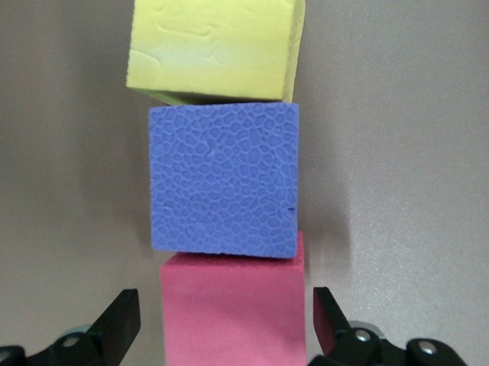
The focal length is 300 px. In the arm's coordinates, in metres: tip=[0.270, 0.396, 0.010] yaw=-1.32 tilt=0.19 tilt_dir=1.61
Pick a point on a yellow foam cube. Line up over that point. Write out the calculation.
Yellow foam cube: at (199, 51)
Spot straight below the gripper: (226, 291)
Error right in the picture ≈ 0.004 m
Error up in the picture ≈ 0.113 m
Picture right, in the arm's axes = (cos(yaw), sin(yaw)) = (cos(-1.32), sin(-1.32)) = (0.248, -0.969)
Picture up, in the arm's axes = (-sin(yaw), cos(yaw)) = (0.969, 0.248)
Move = error right × picture right + error up × picture up = 0.004 × (0.248, -0.969) + 0.113 × (0.969, 0.248) = (0.110, 0.024) m
Goal = tip + move = (0.270, 0.396) + (0.110, 0.024) = (0.380, 0.420) m
Distance to move = √(0.110² + 0.024²) = 0.113 m
Already lined up (within 0.02 m)? 0.113 ≥ 0.02, so no
